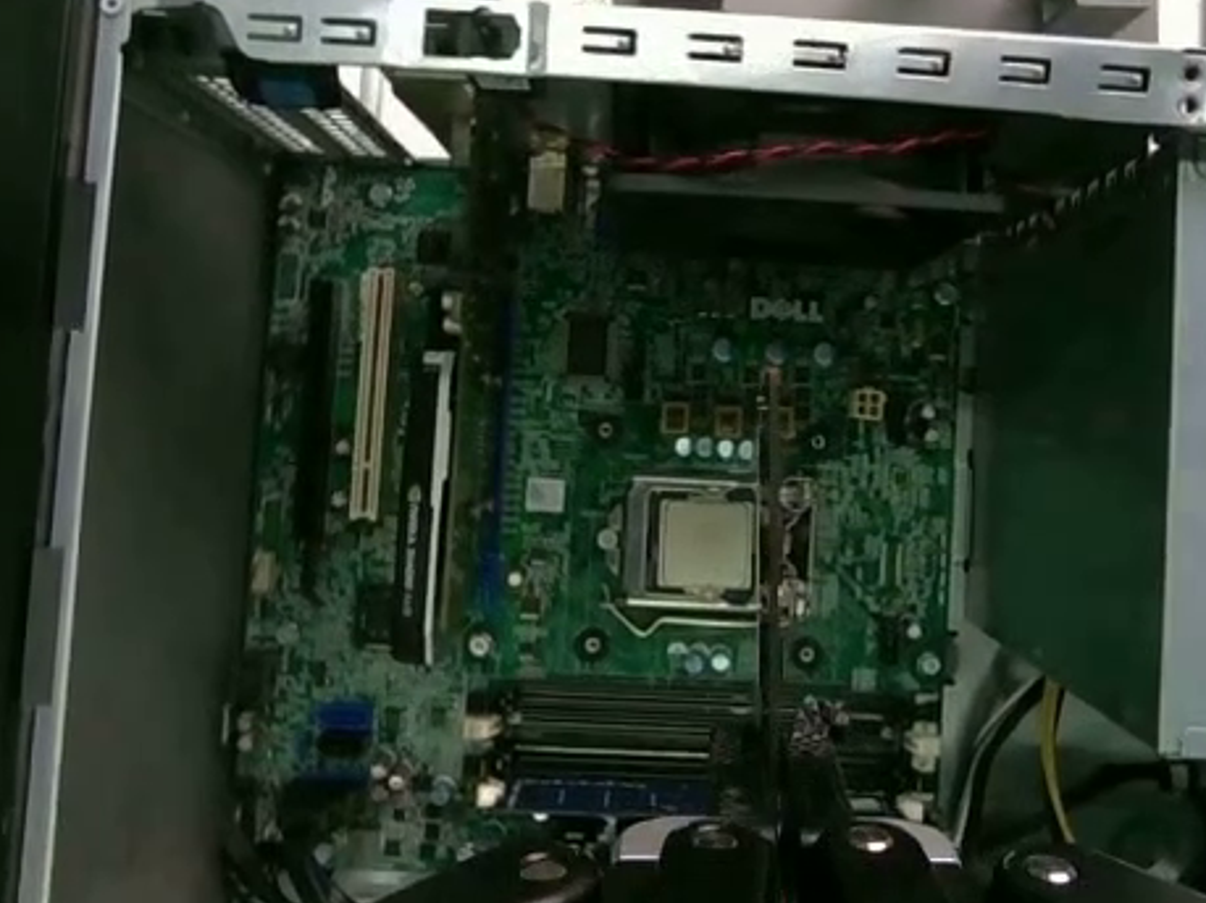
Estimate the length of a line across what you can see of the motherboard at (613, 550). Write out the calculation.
Actual span: about 24.5 cm
Edges: (255, 517), (951, 582)
Apparent span = sqrt((951 - 255)^2 + (582 - 517)^2) = 699 px
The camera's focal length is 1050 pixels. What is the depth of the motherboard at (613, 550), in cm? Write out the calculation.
Distance = focal length * actual span / apparent span = 1050 * 24.5 / 699 = 36.8 cm
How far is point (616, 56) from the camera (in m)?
0.216
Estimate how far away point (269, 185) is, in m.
0.363
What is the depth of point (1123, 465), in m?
0.256
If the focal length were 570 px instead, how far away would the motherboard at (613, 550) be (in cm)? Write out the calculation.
Distance = focal length * actual span / apparent span = 570 * 24.5 / 699 = 20.0 cm
